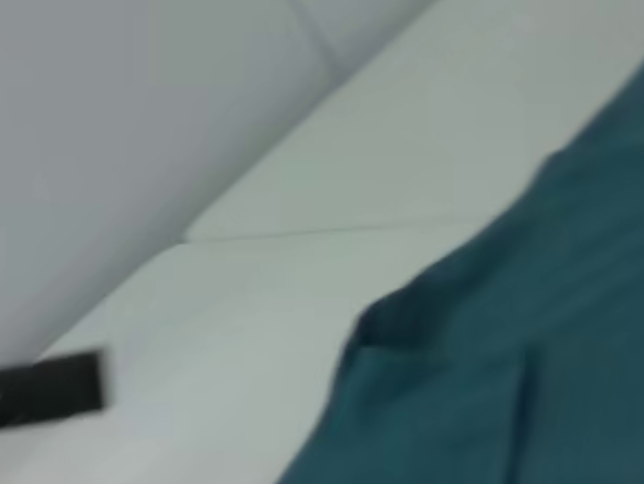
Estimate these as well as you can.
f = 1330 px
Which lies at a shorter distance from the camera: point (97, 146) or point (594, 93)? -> point (594, 93)
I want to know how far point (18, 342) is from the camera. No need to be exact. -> 943 mm
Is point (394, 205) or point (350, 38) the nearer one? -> point (394, 205)
